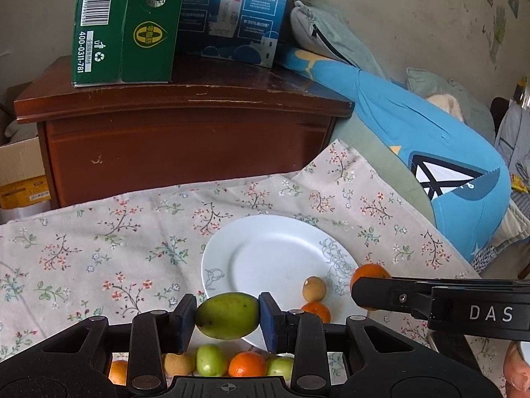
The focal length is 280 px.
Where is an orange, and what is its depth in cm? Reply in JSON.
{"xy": [246, 364], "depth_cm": 22.0}
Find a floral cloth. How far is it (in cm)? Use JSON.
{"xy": [122, 256], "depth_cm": 31.3}
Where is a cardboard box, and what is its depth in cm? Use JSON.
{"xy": [127, 12], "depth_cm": 21.1}
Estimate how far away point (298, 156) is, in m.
0.470
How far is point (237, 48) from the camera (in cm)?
49.1
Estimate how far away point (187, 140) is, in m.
0.363
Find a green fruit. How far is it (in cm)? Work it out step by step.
Pixel: (227, 316)
Endpoints: (227, 292), (227, 339)
Size in pixels = 339 - 292 = 47 px
Actual size: about 2.5 cm
Depth = focal length * actual size / size in pixels = 280 * 2.5 / 47 = 14.9 cm
